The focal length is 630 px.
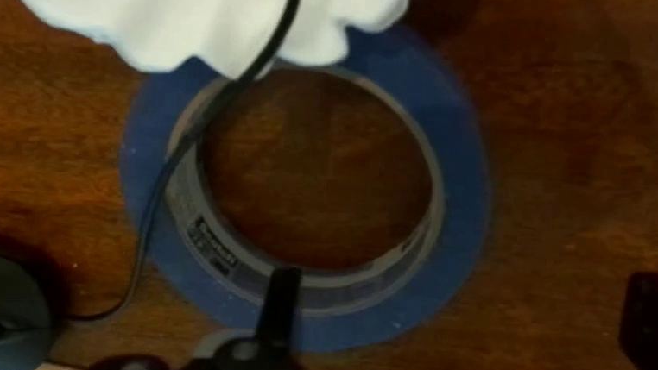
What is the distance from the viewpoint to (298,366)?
4.42 inches

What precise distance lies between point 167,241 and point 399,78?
8.8cm

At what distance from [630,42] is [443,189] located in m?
0.067

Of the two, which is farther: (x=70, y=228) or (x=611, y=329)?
(x=70, y=228)

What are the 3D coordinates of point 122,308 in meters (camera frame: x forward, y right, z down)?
(0.243, -0.079, 0.048)

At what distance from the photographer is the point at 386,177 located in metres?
0.206

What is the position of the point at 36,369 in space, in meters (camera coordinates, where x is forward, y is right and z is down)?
(0.261, -0.121, 0.077)

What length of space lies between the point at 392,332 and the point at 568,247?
0.064m

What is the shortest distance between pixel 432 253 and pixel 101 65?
0.121 meters

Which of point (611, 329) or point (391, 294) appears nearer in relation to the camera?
point (391, 294)

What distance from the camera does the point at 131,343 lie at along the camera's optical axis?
251 millimetres

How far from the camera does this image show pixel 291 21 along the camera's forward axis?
0.461ft

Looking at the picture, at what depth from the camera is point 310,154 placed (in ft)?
0.680

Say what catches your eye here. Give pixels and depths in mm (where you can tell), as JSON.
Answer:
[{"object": "thin black cable", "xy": [156, 198]}, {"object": "blue tape roll", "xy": [463, 173], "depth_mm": 172}]

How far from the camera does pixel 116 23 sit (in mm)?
146

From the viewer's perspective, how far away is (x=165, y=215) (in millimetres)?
193

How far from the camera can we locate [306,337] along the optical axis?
0.666ft

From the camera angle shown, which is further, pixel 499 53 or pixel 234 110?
pixel 234 110
